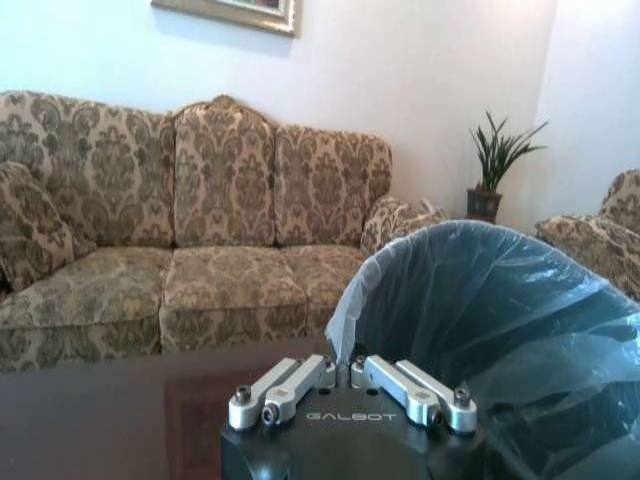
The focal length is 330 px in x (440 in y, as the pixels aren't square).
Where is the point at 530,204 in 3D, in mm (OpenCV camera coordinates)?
(1870, -251, 2910)

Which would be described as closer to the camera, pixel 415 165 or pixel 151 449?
pixel 151 449

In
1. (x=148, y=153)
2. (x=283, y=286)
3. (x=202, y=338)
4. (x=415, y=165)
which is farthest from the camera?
(x=415, y=165)

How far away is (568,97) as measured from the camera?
258.9 centimetres

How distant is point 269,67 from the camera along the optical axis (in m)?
2.04

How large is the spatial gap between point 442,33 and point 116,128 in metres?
2.18

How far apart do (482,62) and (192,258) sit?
240.2cm

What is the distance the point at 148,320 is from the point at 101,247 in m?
0.61

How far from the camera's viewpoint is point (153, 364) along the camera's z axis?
81.3cm

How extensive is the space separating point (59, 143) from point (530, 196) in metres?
3.39

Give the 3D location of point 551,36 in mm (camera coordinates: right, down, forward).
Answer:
(1921, -1292, 2712)

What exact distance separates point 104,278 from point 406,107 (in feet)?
6.70

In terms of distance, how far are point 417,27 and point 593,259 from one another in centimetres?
162.4

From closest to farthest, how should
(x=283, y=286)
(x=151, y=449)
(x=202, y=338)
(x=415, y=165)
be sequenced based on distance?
1. (x=151, y=449)
2. (x=202, y=338)
3. (x=283, y=286)
4. (x=415, y=165)

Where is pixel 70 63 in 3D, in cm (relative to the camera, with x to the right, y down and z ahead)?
(-132.5, -69.9, 169.7)

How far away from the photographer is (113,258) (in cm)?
142.6

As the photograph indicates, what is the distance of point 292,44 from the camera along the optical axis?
2.06 metres

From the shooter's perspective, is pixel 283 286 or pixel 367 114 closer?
pixel 283 286

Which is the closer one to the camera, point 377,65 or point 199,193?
point 199,193

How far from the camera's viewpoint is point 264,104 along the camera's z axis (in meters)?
2.07

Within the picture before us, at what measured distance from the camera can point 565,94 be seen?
261.3 cm

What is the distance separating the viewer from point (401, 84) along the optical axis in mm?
2347

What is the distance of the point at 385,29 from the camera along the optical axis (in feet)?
7.33
